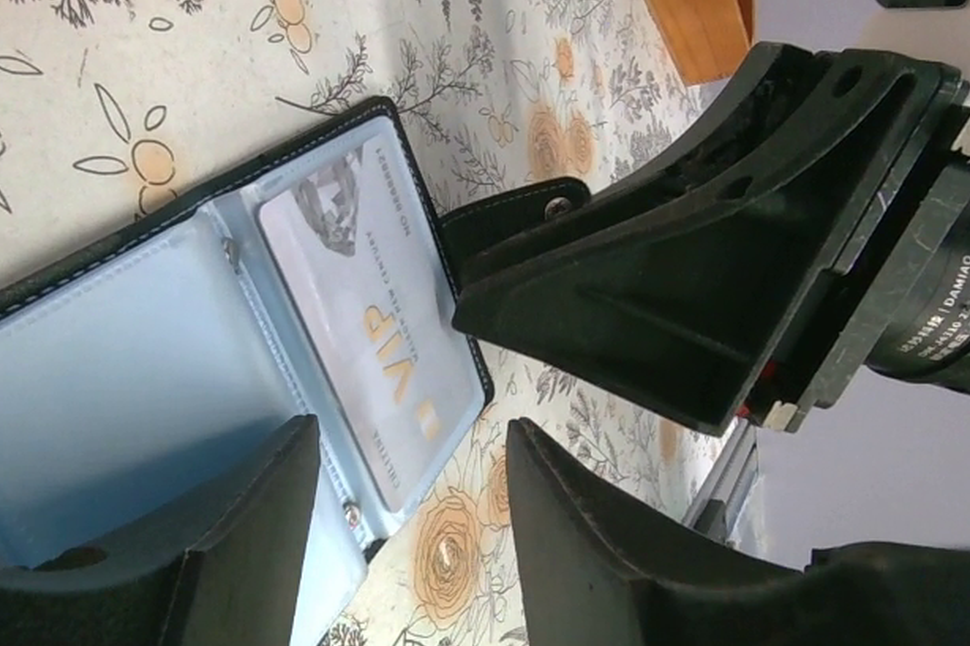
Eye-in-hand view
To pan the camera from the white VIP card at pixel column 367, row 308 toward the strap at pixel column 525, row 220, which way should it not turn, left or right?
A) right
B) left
B
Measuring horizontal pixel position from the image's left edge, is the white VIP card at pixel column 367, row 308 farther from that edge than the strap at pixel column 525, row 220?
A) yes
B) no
B
